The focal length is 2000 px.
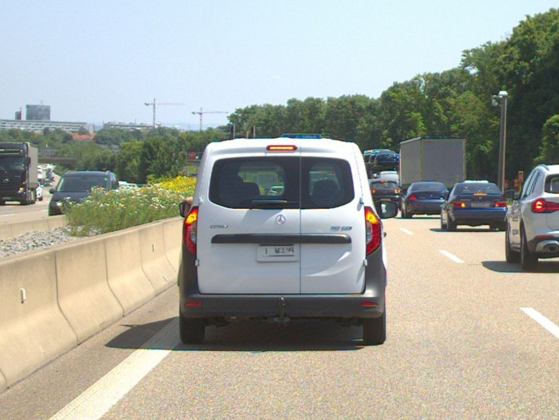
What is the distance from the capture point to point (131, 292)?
20.8 m

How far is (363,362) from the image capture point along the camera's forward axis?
15328 millimetres

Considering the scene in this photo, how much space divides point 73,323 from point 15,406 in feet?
13.2

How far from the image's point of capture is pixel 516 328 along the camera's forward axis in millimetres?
18516

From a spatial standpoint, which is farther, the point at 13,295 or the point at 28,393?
the point at 13,295

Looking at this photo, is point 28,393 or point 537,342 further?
point 537,342

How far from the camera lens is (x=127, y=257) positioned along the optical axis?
20990mm

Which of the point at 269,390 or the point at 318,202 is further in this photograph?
the point at 318,202

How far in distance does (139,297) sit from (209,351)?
15.4 ft

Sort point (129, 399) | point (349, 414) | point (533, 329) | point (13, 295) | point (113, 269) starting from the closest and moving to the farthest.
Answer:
point (349, 414), point (129, 399), point (13, 295), point (533, 329), point (113, 269)

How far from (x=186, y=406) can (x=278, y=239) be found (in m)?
3.92

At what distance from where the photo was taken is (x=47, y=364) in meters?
14.8

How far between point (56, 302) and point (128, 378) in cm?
227

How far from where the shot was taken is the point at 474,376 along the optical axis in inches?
564

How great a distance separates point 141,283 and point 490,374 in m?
7.54

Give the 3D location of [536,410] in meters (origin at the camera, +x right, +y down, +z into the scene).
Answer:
(1.58, 1.23, 12.26)

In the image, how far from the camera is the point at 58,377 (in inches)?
555

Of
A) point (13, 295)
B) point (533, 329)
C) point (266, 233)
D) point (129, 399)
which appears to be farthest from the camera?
point (533, 329)

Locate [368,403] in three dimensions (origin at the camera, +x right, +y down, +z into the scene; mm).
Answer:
(561, 1212, 12651)

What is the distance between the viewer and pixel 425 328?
60.4 feet

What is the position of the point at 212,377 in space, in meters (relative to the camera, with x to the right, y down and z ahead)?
(-0.48, 1.18, 14.29)

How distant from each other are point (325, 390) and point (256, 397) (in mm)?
623

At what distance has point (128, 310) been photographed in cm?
1960
